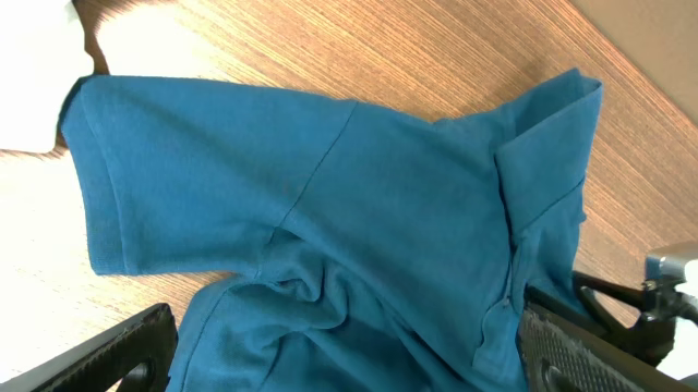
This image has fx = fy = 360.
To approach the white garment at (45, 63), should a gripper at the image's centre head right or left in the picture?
Left
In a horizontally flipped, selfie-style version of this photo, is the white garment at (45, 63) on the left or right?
Right
